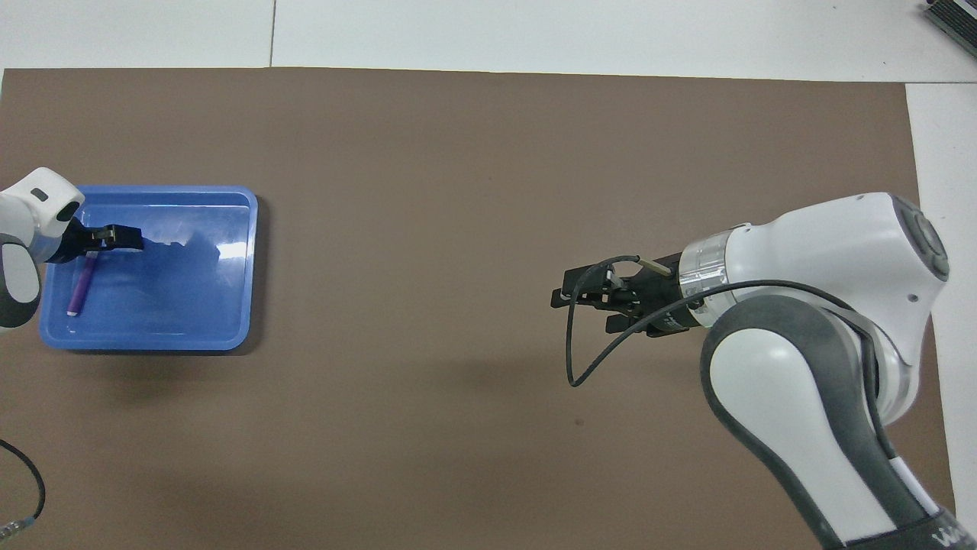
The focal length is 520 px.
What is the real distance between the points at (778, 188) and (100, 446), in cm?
119.5
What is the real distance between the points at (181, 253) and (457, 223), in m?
0.467
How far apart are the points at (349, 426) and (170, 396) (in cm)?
29.4
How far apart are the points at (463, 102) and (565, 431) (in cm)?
59.0
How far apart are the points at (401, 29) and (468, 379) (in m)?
0.630
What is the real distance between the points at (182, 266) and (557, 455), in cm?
69.7
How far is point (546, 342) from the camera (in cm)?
86.8
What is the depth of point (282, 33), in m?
0.938
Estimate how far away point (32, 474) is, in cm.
81.1
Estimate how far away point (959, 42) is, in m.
0.942
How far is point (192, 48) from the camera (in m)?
0.935
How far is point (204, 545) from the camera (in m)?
0.810
